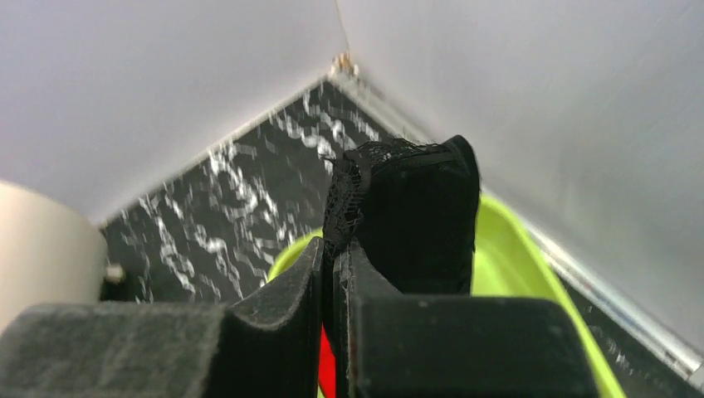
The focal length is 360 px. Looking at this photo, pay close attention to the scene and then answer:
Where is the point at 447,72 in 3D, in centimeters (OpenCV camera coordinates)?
(11.8, -16.2, 44.5)

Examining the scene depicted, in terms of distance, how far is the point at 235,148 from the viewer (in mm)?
619

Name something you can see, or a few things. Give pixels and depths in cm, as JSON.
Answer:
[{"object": "bra", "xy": [415, 207], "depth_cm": 16.8}]

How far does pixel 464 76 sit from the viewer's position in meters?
0.422

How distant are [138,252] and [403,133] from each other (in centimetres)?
44.6

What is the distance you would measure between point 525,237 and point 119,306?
1.218ft

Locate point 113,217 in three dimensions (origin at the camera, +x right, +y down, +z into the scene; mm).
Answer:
(-400, 25, 597)

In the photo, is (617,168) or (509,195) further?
(509,195)

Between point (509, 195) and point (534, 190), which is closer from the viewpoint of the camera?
point (534, 190)

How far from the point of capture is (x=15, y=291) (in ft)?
1.102

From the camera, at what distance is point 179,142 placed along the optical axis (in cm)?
60.8

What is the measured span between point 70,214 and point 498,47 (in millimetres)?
515

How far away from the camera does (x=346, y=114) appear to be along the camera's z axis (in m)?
0.604

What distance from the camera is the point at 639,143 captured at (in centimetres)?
28.5

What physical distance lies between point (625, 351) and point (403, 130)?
1.268 feet

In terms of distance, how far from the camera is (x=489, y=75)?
38.4 cm

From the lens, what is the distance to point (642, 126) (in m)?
0.275

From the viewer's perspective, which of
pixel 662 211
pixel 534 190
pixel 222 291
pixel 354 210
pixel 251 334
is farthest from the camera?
pixel 222 291
